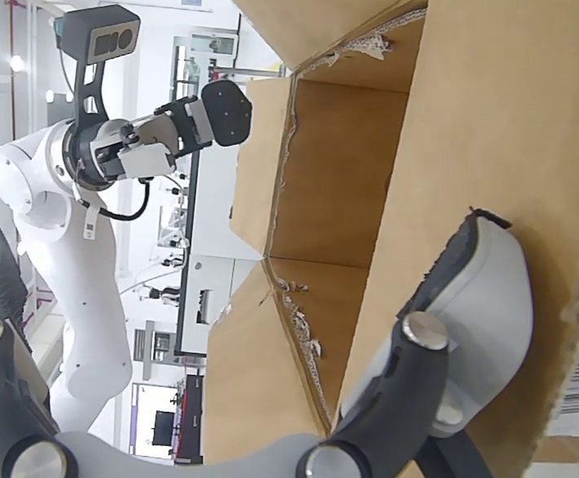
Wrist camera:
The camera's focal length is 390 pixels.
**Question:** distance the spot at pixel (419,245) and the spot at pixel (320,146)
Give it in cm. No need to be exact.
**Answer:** Around 35 centimetres

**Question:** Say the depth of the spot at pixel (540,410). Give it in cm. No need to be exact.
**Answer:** Around 11 centimetres

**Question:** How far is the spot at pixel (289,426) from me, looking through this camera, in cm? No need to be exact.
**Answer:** Around 26 centimetres

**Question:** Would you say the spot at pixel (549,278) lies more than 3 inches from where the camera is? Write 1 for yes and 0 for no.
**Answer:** 1

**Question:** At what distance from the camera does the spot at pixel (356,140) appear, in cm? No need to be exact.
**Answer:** Around 49 centimetres

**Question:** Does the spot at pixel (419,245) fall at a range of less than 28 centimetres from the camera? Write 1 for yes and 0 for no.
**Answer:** 1

